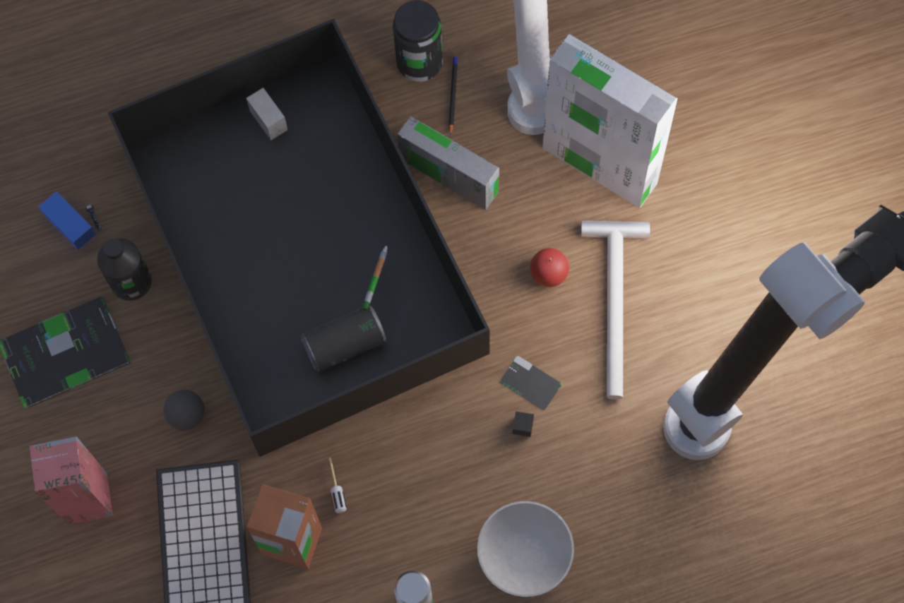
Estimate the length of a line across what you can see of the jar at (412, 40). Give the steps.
Real span ≈ 7.7 cm
Endpoints: (394, 42), (441, 39)
Apparent span = sqrt((441 - 394)^2 + (42 - 39)^2) = 47 px
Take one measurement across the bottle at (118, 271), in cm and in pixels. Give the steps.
Real span ≈ 6.6 cm
Endpoints: (105, 278), (143, 259)
Apparent span = sqrt((143 - 105)^2 + (278 - 259)^2) = 42 px
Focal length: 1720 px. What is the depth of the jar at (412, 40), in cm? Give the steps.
Depth = focal length * real span / apparent span = 1720 * 7.7 / 47 = 281.8 cm
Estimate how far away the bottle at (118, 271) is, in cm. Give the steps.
Depth = focal length * real span / apparent span = 1720 * 6.6 / 42 = 270.3 cm
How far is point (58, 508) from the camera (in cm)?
257.5
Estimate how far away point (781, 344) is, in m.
2.373
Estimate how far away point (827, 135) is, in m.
2.876
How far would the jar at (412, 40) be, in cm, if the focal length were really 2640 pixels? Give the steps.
Depth = focal length * real span / apparent span = 2640 * 7.7 / 47 = 432.5 cm
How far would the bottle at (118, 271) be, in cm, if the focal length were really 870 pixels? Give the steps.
Depth = focal length * real span / apparent span = 870 * 6.6 / 42 = 136.7 cm
